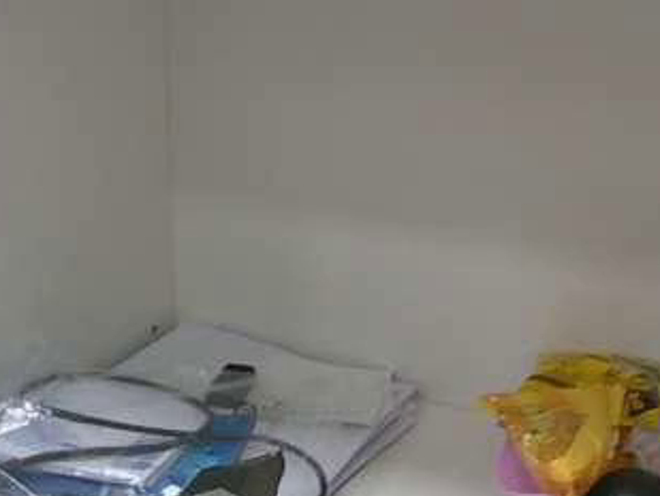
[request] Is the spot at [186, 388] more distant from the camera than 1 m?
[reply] No
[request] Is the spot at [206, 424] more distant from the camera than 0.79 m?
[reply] No
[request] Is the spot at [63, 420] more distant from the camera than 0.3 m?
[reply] Yes
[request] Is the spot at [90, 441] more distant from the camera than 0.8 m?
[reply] No
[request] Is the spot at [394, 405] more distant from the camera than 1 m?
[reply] No
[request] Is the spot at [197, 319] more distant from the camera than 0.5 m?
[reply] Yes
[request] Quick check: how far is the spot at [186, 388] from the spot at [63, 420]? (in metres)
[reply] 0.101 m
